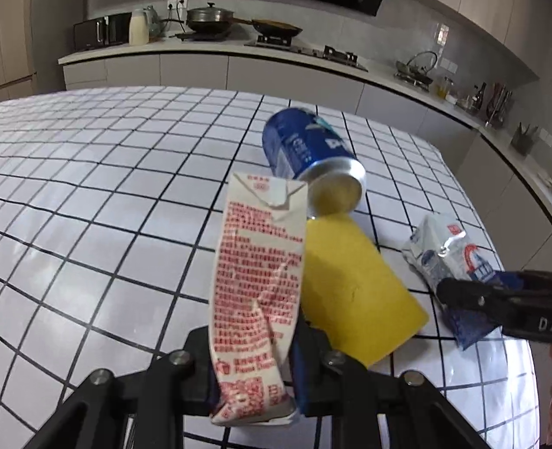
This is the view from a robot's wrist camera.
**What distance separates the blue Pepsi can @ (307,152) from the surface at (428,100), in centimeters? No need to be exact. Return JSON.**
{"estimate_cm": 160}

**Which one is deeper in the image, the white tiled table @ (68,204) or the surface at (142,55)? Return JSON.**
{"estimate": "surface at (142,55)"}

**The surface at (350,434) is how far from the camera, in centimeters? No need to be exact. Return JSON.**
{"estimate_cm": 5}

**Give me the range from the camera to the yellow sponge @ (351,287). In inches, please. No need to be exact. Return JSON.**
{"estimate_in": 6}

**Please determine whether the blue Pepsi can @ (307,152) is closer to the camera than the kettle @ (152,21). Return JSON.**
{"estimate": true}

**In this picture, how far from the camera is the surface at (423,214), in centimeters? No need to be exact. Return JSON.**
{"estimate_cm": 26}

